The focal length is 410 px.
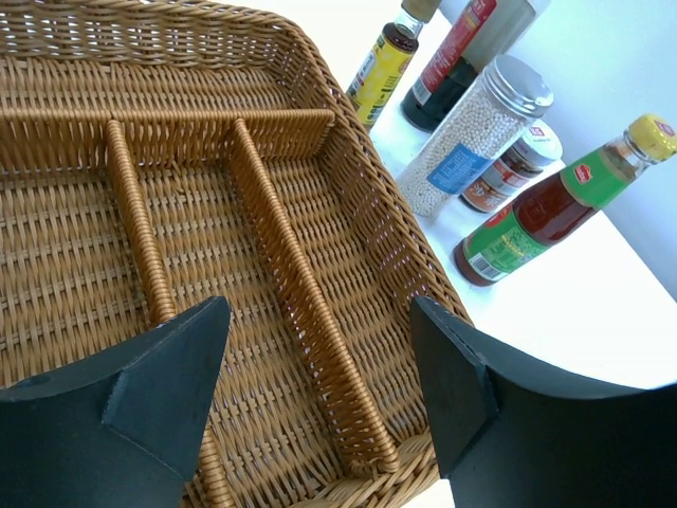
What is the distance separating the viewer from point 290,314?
28.9 centimetres

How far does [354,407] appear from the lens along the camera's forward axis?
0.236 meters

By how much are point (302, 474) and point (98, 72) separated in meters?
0.342

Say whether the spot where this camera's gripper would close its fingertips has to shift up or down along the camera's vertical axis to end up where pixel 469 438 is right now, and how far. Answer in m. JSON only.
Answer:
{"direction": "down", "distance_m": 0.021}

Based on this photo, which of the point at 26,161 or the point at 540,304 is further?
the point at 540,304

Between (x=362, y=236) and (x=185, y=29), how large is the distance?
23.3 cm

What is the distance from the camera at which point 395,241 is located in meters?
0.322

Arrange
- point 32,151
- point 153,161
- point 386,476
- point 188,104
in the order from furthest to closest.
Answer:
point 188,104
point 153,161
point 32,151
point 386,476

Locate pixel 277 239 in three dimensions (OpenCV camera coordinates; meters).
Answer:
(-0.036, -0.014, 0.281)

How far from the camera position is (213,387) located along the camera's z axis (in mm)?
131

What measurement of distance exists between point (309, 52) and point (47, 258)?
27.0 cm

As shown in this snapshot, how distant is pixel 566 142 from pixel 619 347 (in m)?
0.354

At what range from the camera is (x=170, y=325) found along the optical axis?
0.111 metres

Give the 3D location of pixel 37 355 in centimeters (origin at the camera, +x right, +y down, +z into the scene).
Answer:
(-16.1, 5.2, 22.4)

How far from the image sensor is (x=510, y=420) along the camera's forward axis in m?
0.067

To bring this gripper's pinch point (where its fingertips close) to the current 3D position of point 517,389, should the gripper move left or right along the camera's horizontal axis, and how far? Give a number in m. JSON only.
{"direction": "right", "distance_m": 0.035}

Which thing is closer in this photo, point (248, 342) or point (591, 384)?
point (591, 384)

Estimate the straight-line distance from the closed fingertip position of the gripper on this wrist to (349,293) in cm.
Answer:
17.9

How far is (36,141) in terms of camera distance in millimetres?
249

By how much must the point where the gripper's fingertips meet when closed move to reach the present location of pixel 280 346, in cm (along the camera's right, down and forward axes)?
(-2.9, 4.3, 13.2)

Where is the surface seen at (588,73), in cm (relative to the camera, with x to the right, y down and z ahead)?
(38.2, -27.5, 60.4)

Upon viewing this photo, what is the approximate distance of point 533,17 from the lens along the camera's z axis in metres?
0.387

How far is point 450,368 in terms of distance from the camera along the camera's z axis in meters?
0.100

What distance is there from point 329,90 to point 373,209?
0.373 ft

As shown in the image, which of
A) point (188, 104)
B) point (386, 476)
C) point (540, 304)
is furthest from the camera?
point (540, 304)

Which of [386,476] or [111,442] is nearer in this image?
[111,442]

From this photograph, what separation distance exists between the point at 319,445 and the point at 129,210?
0.183 m
